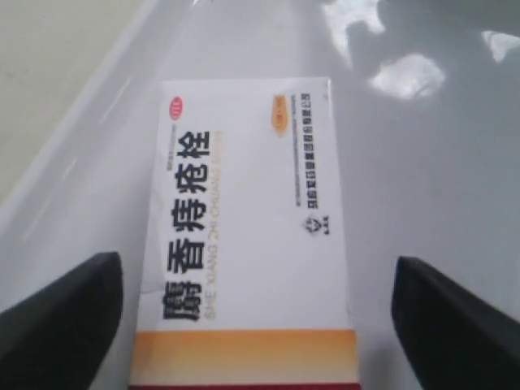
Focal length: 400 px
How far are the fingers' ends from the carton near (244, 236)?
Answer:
around 1.6 centimetres
